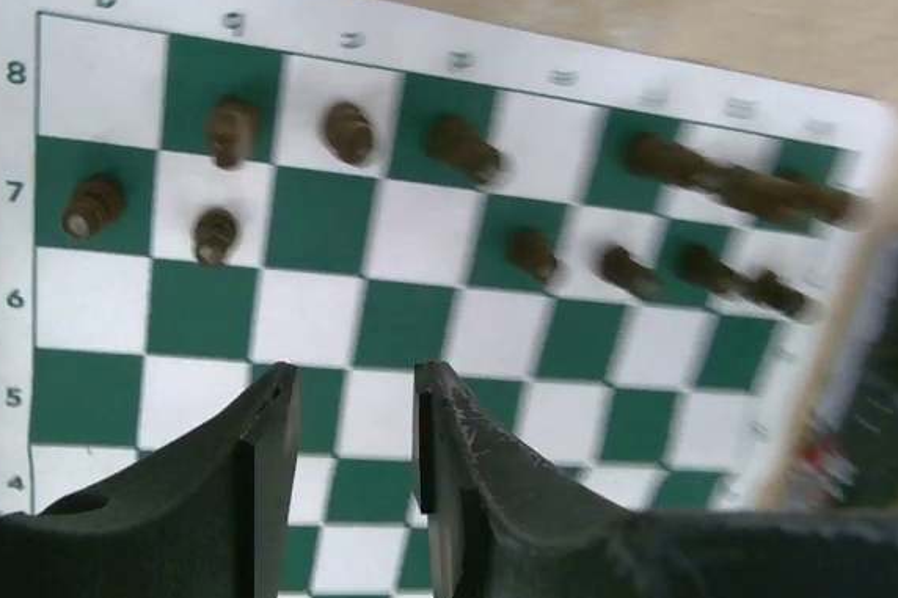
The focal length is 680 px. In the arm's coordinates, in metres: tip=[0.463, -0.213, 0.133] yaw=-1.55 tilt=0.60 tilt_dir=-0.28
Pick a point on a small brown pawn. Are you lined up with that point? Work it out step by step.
Small brown pawn: at (217, 226)
Where the gripper would land, going straight down: (322, 265)
Gap right in the picture ≈ -0.035 m
Gap up in the picture ≈ 0.017 m
Picture right, in the arm's axes = (cos(yaw), sin(yaw)) = (cos(-1.55), sin(-1.55)) = (0.021, -1.000)
Picture up, in the arm's axes = (-sin(yaw), cos(yaw)) = (1.000, 0.021)
Move = gap right * picture right + gap up * picture up = -0.035 * (0.021, -1.000) + 0.017 * (1.000, 0.021) = (0.016, 0.035) m
Target = tip + move = (0.463, -0.213) + (0.016, 0.035) = (0.479, -0.178) m
Length of the move = sqrt(0.016^2 + 0.035^2) = 0.038 m
Lined up (within 0.02 m)? 0.038 >= 0.02, so no
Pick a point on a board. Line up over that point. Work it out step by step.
Board: at (369, 284)
Where the gripper would land, going straight down: (322, 265)
Gap right in the picture ≈ 0.017 m
Gap up in the picture ≈ -0.007 m
Picture right, in the arm's axes = (cos(yaw), sin(yaw)) = (cos(-1.55), sin(-1.55)) = (0.021, -1.000)
Picture up, in the arm's axes = (-sin(yaw), cos(yaw)) = (1.000, 0.021)
Move = gap right * picture right + gap up * picture up = 0.017 * (0.021, -1.000) + (-0.007) * (1.000, 0.021) = (-0.007, -0.017) m
Target = tip + move = (0.463, -0.213) + (-0.007, -0.017) = (0.456, -0.230) m
Length of the move = sqrt((-0.007)^2 + (-0.017)^2) = 0.018 m
Lined up already (within 0.02 m)? 0.018 < 0.02, so yes
